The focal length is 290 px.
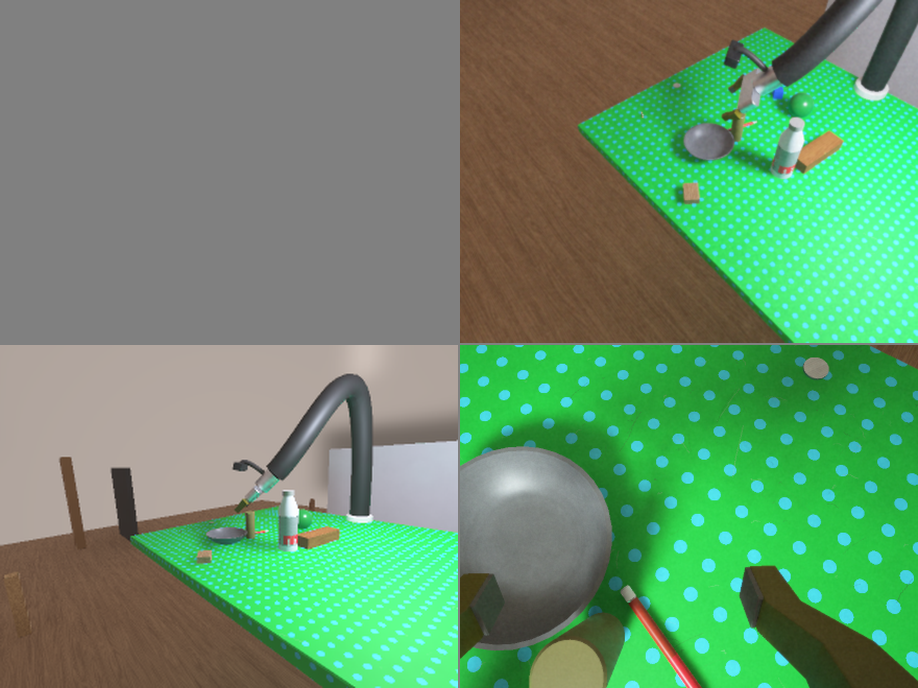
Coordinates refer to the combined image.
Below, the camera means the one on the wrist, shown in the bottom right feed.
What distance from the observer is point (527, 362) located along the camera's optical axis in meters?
0.22

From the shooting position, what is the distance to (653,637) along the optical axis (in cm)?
18.6

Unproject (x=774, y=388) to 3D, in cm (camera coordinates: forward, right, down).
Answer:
(24.3, 6.6, -10.4)

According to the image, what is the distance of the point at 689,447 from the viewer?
0.22 metres

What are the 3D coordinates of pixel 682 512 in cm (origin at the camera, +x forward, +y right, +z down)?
(21.2, -0.6, -0.4)

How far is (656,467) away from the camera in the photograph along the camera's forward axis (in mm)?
216

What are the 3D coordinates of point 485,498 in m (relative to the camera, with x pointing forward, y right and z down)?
(0.184, -0.142, -0.012)

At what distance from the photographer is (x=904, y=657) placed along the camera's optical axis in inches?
8.35

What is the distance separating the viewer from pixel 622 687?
0.18 m

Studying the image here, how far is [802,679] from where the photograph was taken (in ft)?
0.66

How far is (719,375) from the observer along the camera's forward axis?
0.24m

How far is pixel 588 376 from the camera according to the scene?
0.22 meters
